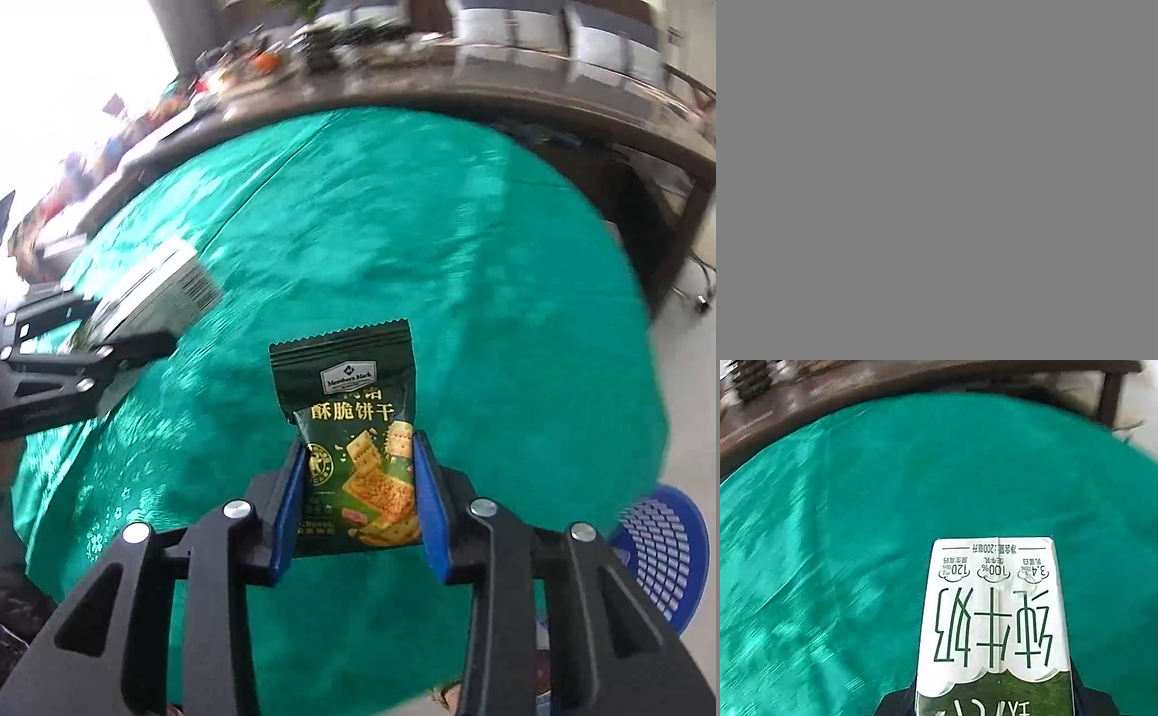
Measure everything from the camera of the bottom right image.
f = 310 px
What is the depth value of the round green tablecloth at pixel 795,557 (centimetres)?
23.1

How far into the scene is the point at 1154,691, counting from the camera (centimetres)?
12.4

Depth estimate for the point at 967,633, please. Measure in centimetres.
8.9

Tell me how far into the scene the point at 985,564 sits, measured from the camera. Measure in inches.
4.1

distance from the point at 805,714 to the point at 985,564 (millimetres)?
136

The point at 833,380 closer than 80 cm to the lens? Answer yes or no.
Yes

